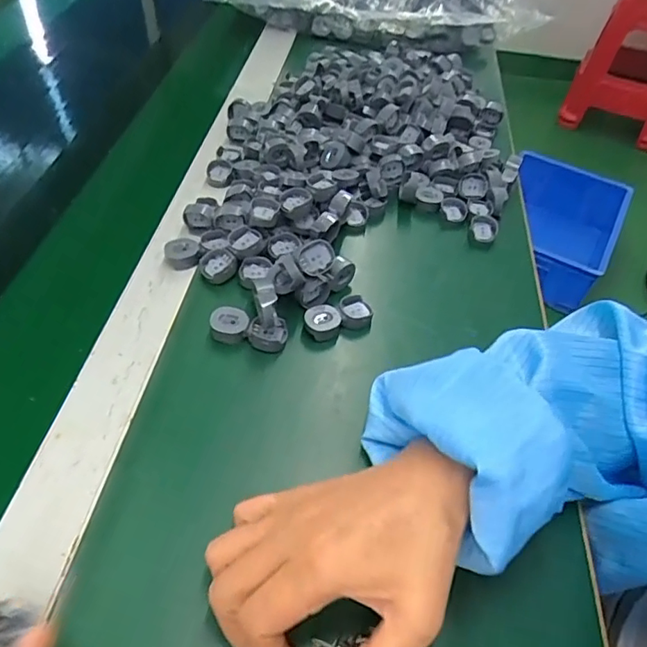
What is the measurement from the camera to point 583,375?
1.076 feet

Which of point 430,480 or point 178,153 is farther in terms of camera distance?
point 178,153

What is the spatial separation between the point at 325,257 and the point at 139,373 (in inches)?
6.42

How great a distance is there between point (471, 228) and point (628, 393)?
225mm

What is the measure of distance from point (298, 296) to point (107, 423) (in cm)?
16.7

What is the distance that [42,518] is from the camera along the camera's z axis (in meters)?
0.312

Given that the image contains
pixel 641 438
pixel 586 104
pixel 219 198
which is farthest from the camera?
pixel 586 104

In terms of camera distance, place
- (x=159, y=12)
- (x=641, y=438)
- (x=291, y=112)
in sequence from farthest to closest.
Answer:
(x=159, y=12)
(x=291, y=112)
(x=641, y=438)

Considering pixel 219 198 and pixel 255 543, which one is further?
pixel 219 198

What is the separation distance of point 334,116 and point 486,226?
21.4 cm

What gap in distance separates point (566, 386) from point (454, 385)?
0.069m

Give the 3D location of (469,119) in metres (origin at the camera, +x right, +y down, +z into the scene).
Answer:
(0.167, -0.234, 0.617)

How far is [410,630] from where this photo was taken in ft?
0.789

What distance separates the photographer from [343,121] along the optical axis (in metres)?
0.591

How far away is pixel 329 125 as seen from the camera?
59.5cm

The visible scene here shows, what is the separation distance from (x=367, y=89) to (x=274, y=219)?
26.8 centimetres

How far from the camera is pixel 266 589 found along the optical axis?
0.820 ft

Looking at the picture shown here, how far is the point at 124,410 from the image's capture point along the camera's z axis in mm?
362

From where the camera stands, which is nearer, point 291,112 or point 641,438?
point 641,438

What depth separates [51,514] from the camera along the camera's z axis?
0.314 m

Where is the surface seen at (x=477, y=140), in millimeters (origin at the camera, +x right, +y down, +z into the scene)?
(175, -207, 610)

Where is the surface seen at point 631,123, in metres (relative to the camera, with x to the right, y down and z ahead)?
(1.163, -0.754, 2.036)

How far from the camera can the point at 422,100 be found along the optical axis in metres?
0.618
